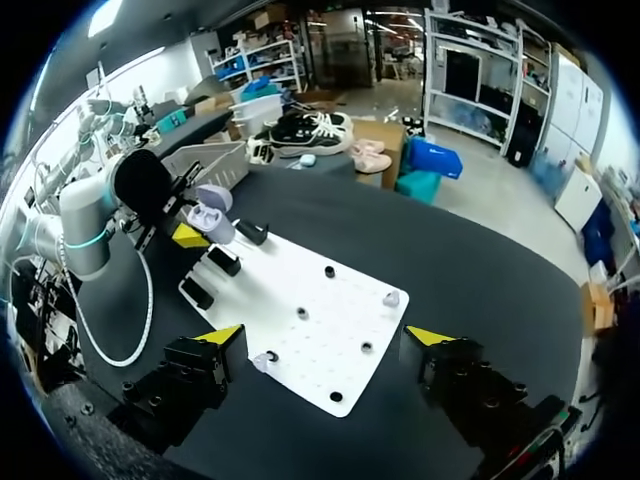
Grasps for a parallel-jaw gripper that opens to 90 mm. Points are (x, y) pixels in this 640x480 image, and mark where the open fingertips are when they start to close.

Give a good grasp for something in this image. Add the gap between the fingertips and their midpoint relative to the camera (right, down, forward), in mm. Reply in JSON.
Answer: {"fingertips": [[218, 277], [236, 254]], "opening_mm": 43, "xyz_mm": [-138, 21, 278]}

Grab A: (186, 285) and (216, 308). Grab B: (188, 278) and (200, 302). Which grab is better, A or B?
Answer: A

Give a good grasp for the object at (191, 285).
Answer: [[191, 307], [209, 283]]

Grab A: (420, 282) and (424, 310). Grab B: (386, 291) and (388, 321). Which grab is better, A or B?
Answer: B

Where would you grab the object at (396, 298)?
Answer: [[373, 300], [404, 312]]

